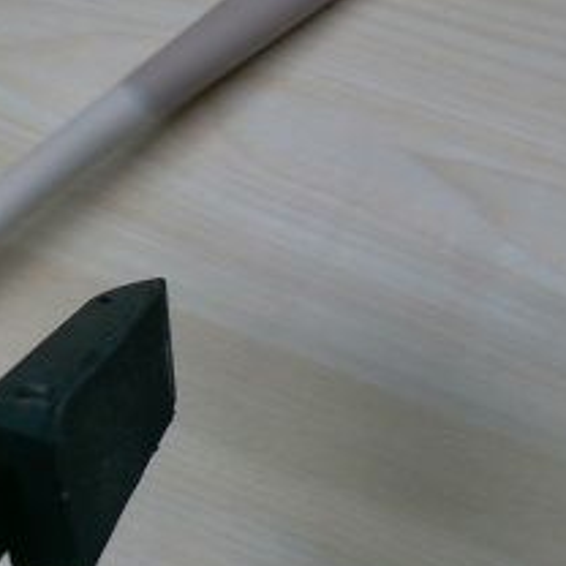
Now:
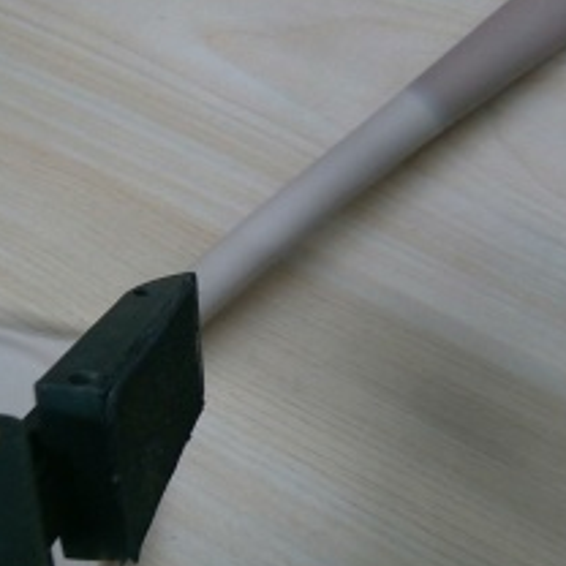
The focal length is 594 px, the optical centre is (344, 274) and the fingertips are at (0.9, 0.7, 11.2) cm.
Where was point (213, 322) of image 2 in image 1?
out of view
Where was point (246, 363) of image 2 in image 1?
out of view
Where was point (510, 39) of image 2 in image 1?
[215, 39]
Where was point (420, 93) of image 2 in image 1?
[132, 84]
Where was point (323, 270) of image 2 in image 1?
[57, 251]
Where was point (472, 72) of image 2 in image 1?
[180, 67]
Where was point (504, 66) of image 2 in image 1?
[211, 62]
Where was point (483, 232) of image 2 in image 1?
[203, 207]
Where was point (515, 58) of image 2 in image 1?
[221, 55]
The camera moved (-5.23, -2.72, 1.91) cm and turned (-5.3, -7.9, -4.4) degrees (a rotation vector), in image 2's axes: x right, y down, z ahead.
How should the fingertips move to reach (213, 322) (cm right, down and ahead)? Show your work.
Same point in image 1: out of view, so can't triangulate
Depth: about 16.2 cm
Right of the camera = (x - centre x) * depth / focal length = (213 - 344) * 16.2 / 594 = -3.6 cm
Down from the camera = (y - centre y) * depth / focal length = (322 - 274) * 16.2 / 594 = 1.3 cm
From the fingertips = (right, down, depth) - fingertips = (-3.6, 1.3, 16.2) - (0.9, 0.7, 11.2) = (-4.5, 0.6, 5.0) cm
If I closed now, would that point be between the fingertips? no
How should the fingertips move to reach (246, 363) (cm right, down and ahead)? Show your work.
Same point in image 1: out of view, so can't triangulate
Depth: about 15.8 cm
Right of the camera = (x - centre x) * depth / focal length = (246 - 344) * 15.8 / 594 = -2.6 cm
Down from the camera = (y - centre y) * depth / focal length = (363 - 274) * 15.8 / 594 = 2.4 cm
From the fingertips = (right, down, depth) - fingertips = (-2.6, 2.4, 15.8) - (0.9, 0.7, 11.2) = (-3.5, 1.7, 4.6) cm
If I closed now, would that point be between the fingertips? no
